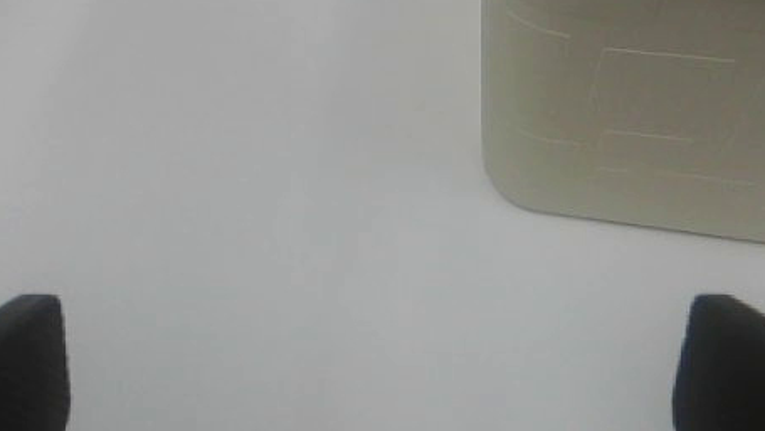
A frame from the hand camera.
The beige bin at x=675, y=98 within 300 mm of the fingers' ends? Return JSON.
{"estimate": true}
